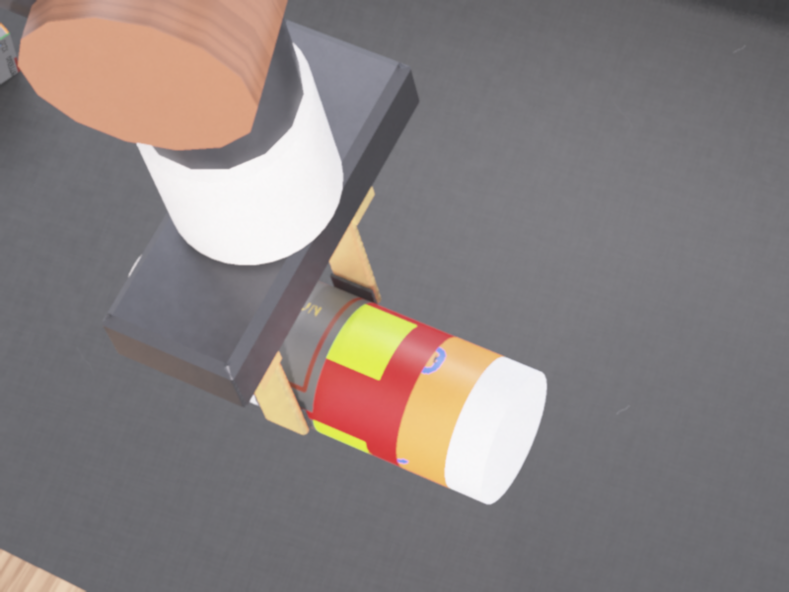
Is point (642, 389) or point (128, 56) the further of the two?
point (642, 389)

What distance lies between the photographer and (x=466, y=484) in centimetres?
101.1

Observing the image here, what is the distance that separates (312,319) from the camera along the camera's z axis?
1.027 meters

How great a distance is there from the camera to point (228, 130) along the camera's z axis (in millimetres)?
805

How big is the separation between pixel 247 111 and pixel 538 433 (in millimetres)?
531

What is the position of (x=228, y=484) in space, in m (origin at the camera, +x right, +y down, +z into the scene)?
(-0.078, 0.088, 1.291)

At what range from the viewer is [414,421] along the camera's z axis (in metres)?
1.008

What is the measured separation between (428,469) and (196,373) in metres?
0.135

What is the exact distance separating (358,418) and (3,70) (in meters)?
0.435

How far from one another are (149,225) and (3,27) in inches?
4.81

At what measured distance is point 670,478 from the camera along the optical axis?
4.219 feet

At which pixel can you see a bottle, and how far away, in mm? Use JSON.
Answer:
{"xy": [411, 393], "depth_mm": 1009}

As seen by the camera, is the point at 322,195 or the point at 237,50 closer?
the point at 237,50

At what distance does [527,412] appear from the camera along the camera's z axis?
3.364 feet

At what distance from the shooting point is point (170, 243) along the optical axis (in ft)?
3.028

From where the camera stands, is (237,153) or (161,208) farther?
(161,208)

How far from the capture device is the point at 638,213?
4.419 ft

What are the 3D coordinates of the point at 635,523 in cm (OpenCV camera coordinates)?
(11.1, 10.5, 127.7)
